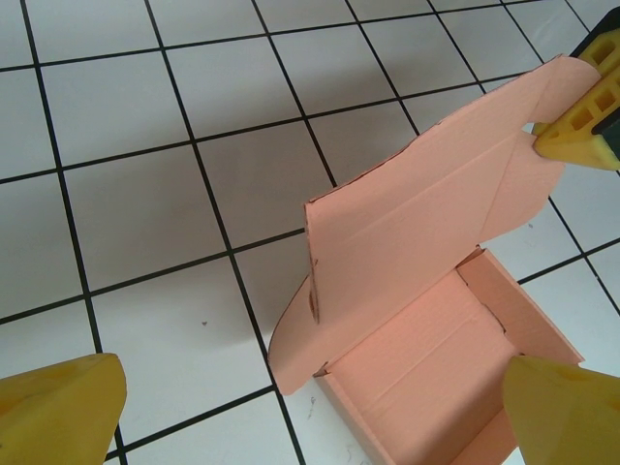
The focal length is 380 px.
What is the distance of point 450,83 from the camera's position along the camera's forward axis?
1.288 feet

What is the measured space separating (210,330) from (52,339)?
3.89 inches

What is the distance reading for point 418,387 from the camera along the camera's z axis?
0.273m

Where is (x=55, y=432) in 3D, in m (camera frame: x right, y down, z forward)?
(-0.047, 0.037, 0.071)

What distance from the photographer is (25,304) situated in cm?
24.7

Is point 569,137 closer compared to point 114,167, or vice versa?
point 569,137

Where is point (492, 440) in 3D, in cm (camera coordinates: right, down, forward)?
(12.4, 13.9, 25.6)

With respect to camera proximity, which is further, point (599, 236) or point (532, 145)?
point (599, 236)

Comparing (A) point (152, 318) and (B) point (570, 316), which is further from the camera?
(B) point (570, 316)

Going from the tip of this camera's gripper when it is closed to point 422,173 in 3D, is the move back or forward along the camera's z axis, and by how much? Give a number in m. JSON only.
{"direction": "forward", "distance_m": 0.067}

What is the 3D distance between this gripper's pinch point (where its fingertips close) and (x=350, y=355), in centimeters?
18.8

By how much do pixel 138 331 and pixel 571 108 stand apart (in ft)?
0.942

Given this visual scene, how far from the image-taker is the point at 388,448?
0.833 ft

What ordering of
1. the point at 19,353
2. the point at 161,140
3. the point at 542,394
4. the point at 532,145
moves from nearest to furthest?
the point at 542,394, the point at 532,145, the point at 19,353, the point at 161,140

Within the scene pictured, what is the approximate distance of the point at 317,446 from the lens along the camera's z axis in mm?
250

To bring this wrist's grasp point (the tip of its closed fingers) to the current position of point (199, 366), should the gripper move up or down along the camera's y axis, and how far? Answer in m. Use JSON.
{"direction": "down", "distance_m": 0.054}

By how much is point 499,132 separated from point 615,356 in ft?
0.845

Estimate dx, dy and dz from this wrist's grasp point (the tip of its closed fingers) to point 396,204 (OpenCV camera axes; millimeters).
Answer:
(36, -47, 69)

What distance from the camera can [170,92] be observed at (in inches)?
12.81

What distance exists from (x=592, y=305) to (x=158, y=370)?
0.355 meters

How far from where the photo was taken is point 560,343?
0.270 metres

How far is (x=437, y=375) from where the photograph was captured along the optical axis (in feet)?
0.914

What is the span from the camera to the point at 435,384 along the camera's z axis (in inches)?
10.86

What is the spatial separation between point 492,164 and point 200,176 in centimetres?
20.9

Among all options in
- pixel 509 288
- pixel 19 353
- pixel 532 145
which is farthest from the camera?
pixel 509 288

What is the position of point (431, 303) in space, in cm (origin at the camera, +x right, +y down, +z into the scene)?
(9.6, 5.4, 29.9)

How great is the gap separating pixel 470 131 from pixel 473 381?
0.200 m
